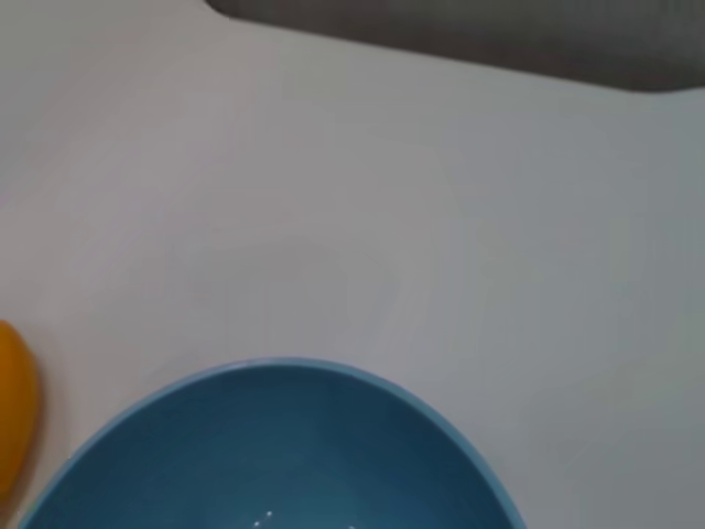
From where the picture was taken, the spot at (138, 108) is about 46.4 cm away.
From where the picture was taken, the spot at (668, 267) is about 35.1 cm away.
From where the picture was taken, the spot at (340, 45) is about 50.9 cm away.
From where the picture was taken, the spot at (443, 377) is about 30.8 cm away.
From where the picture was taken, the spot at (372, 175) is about 40.9 cm away.
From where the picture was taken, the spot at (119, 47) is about 51.8 cm away.
